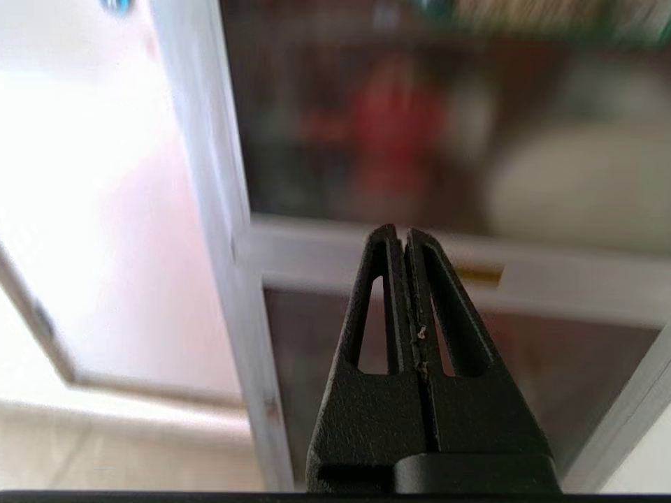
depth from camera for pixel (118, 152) I'd estimate 85.5 centimeters.
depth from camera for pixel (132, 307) I'd estimate 113.1 centimeters.
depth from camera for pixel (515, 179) I'd estimate 46.2 centimeters.
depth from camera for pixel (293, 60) I'd estimate 43.6 centimeters.
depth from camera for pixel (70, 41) I'd estimate 73.9 centimeters.
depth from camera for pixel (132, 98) I'd estimate 77.9 centimeters.
